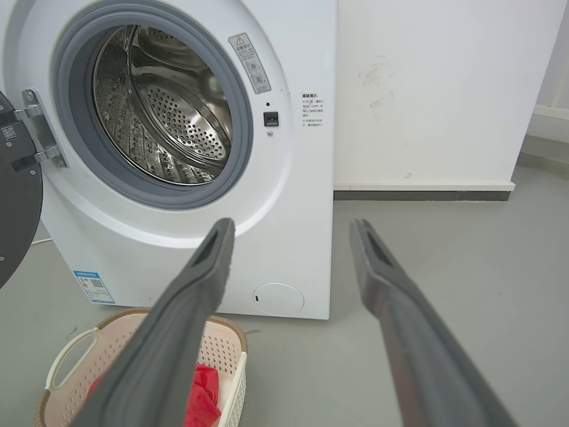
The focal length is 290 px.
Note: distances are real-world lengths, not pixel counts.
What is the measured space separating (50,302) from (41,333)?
0.362ft

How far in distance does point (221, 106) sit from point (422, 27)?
2.084 feet

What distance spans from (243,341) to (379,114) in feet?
2.729

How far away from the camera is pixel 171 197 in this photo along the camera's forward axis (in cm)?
56.4

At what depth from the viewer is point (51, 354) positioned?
0.671 meters

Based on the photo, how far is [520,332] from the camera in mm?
639

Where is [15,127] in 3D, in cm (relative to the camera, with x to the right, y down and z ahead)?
(-44.3, -14.2, 46.7)

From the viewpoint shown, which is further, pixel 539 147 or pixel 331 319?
pixel 539 147

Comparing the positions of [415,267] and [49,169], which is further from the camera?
[415,267]

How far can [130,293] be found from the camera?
71.2 cm

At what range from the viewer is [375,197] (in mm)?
1137

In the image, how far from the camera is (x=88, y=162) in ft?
1.790

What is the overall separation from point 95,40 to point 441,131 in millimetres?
990

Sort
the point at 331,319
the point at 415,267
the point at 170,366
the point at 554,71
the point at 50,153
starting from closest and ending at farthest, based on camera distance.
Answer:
the point at 170,366
the point at 50,153
the point at 331,319
the point at 415,267
the point at 554,71

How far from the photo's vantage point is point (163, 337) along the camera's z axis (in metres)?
0.068

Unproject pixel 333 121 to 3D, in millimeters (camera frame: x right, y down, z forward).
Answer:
(71, -135, 427)

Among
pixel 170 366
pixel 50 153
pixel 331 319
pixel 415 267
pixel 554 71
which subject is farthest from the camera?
pixel 554 71

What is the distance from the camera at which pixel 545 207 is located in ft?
3.352

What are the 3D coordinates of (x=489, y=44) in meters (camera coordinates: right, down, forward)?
(0.608, -0.502, 0.836)

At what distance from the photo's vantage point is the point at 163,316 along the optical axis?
0.073 metres

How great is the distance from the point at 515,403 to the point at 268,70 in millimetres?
717

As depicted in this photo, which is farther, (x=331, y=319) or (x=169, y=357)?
(x=331, y=319)

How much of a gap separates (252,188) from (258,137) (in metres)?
0.096
